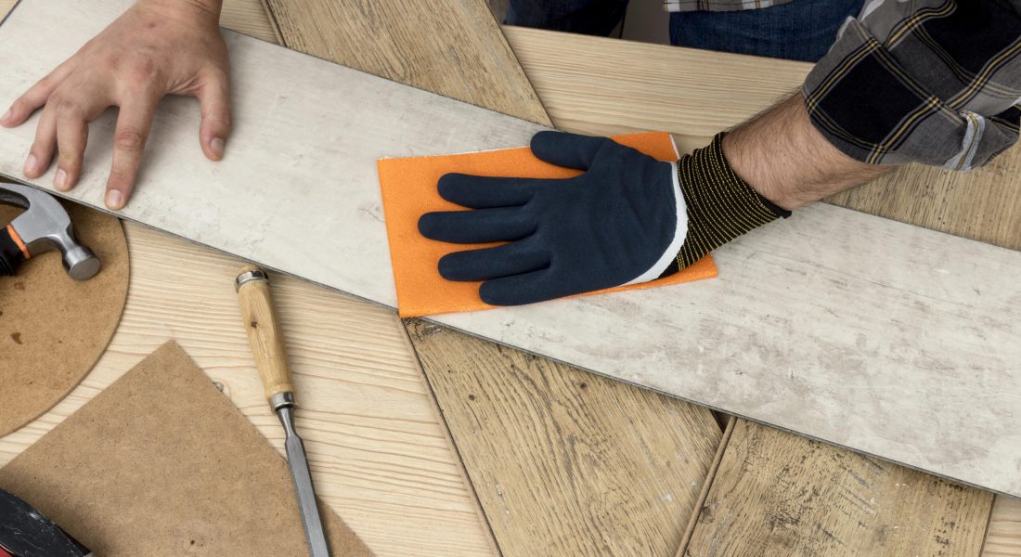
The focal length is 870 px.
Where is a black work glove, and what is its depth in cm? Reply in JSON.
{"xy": [590, 221], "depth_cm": 60.7}
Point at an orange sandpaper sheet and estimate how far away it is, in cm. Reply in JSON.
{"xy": [424, 200], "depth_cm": 62.1}
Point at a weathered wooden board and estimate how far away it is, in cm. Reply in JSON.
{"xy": [568, 448], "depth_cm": 54.9}
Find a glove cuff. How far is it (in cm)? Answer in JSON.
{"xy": [717, 203], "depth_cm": 59.4}
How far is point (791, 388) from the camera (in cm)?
56.8
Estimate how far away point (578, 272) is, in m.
0.588
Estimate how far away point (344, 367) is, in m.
0.569
